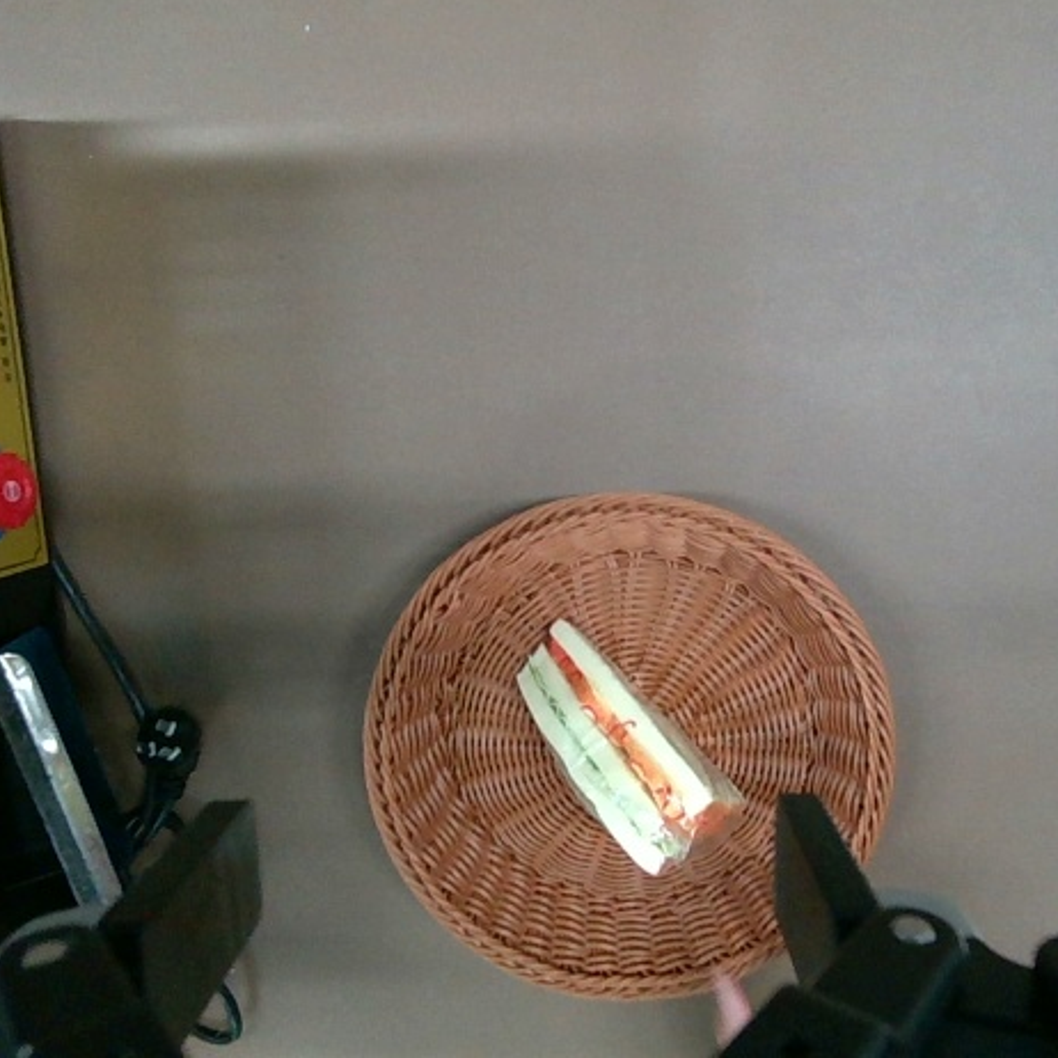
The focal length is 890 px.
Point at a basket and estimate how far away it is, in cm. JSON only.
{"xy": [449, 830], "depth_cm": 52.8}
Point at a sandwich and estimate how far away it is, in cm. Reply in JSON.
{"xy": [626, 749], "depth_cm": 45.8}
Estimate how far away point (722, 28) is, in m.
0.482
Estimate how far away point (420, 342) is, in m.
0.511
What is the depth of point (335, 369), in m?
0.515
